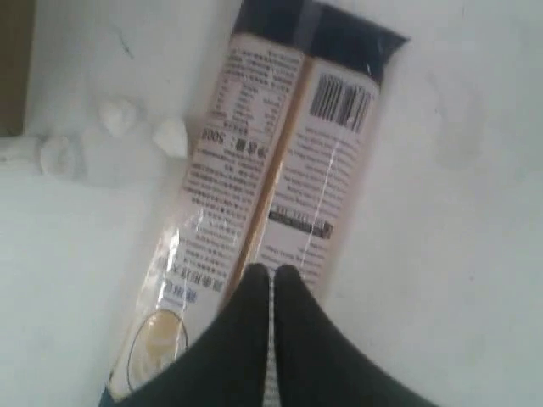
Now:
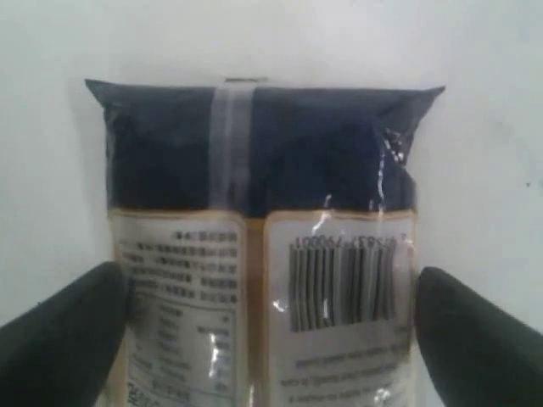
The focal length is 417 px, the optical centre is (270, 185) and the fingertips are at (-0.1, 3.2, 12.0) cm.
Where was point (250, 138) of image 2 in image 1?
[320, 20]
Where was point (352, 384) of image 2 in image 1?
[328, 150]
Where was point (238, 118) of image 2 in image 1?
[316, 10]
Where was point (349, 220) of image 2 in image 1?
[354, 75]
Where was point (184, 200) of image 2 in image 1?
[278, 36]
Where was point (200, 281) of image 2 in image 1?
[273, 77]
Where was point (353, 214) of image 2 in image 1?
[356, 73]
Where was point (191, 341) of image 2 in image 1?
[258, 105]
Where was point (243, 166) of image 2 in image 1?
[313, 30]
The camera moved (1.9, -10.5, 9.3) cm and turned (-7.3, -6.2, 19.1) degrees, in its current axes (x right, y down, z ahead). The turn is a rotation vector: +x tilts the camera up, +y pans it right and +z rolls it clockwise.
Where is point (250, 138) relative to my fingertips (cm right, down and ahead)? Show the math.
Match in image 1: (320, 20)
Lens distortion: small
With the camera's turn undone = (320, 20) rotated by (7.3, 6.2, -19.1) degrees = (300, -63)
Shift in y = -63 − 138 = -201 px
Pixels from centre = -63 − 185 = -248 px
Depth = (focal length × move down − pixels from centre × move ahead) / shift = (417 × (-10.5) − (-248) × 9.3) / (-201) = (-4378.5 − (-2306.4)) / (-201) = -2072.1 / (-201) = 10.3 cm
Right of the camera = (x − centre x) × depth / focal length = (250 − 270) × 10.3 / 417 = -0.5 cm
Down from the camera = (y − centre y) × depth / focal length = (138 − 185) × 10.3 / 417 = -1.2 cm
Offset = (right, down, depth) − fingertips = (-0.5, -1.2, 10.3) − (-0.1, 3.2, 12.0) = (-0.4, -4.4, -1.7) cm
Is that point where the fingertips would close? no
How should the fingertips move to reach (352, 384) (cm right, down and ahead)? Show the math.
Match in image 1: (328, 150)
Lens distortion: small
With the camera's turn undone = (328, 150) rotated by (7.3, 6.2, -19.1) degrees = (351, 70)
Shift in y = 70 − 384 = -314 px
Pixels from centre = 70 − 185 = -115 px
Depth = (focal length × move down − pixels from centre × move ahead) / shift = (417 × (-10.5) − (-115) × 9.3) / (-314) = (-4378.5 − (-1069.5)) / (-314) = -3309 / (-314) = 10.5 cm
Right of the camera = (x − centre x) × depth / focal length = (352 − 270) × 10.5 / 417 = 2.1 cm
Down from the camera = (y − centre y) × depth / focal length = (384 − 185) × 10.5 / 417 = 5.0 cm
Offset = (right, down, depth) − fingertips = (2.1, 5.0, 10.5) − (-0.1, 3.2, 12.0) = (2.2, 1.8, -1.5) cm
Is that point where the fingertips would close? maybe
